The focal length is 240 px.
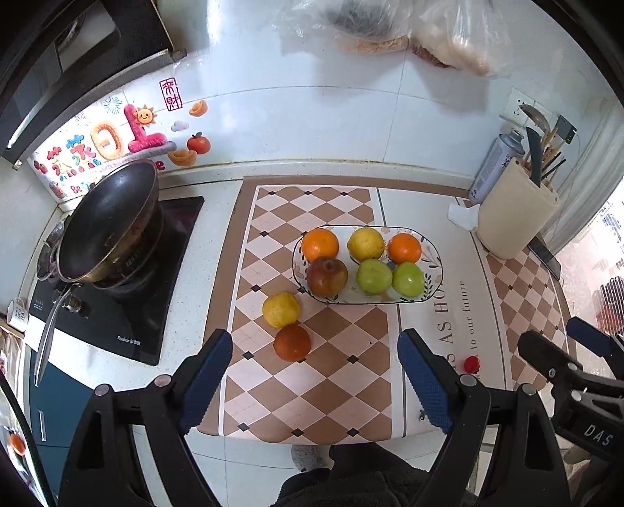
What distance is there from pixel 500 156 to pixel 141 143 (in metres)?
0.88

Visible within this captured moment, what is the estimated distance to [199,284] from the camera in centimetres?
42.1

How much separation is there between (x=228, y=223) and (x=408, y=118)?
46.1 cm

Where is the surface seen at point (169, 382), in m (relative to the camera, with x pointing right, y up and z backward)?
(-0.052, -0.043, -0.067)

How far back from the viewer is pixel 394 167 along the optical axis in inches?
21.10

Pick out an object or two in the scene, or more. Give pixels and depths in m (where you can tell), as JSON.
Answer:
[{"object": "dark orange", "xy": [291, 342], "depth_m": 0.323}, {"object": "reddish apple", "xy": [326, 276], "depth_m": 0.357}, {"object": "oval glass plate", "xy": [433, 268]}, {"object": "yellow citrus", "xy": [281, 309], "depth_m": 0.346}]

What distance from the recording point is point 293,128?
464 millimetres

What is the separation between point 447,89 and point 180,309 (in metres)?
0.69

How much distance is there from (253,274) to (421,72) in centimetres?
52.1

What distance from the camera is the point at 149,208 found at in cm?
34.7

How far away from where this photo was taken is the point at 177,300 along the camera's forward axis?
40.3cm

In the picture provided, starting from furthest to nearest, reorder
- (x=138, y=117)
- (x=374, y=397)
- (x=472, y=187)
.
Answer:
1. (x=472, y=187)
2. (x=138, y=117)
3. (x=374, y=397)

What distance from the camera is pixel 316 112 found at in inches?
16.76

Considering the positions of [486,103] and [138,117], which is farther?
[138,117]

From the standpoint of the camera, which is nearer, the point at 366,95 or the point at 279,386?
the point at 279,386

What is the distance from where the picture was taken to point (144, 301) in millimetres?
395

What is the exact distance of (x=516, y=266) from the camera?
0.44m

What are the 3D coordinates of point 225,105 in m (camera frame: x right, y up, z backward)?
(-0.186, 0.335, -0.397)
